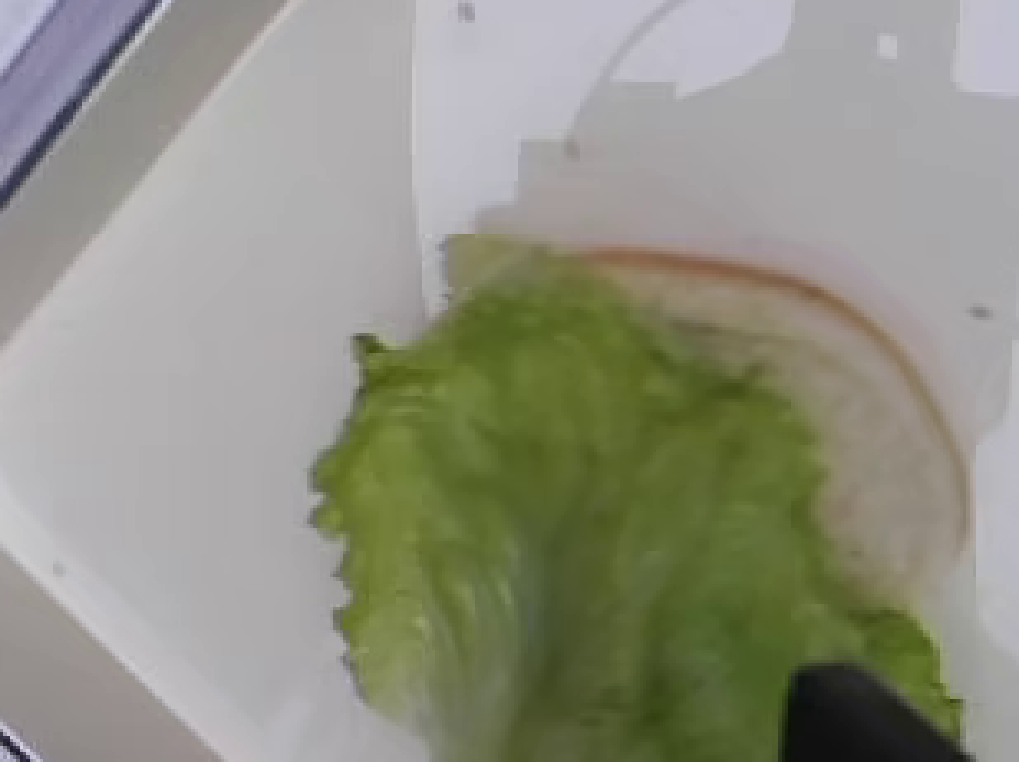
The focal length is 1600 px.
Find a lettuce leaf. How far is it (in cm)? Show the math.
Location: (591, 582)
Endpoints: (409, 727), (800, 418)
Span in the image = √((800 − 409)² + (727 − 418)²) = 498 px
Actual span ≈ 7.3 cm
Depth = focal length × actual span ÷ span in the image = 1600 × 7.3 ÷ 498 = 23.5 cm
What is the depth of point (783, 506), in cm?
21.7
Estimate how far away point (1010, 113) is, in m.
0.22
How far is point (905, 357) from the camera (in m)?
0.23
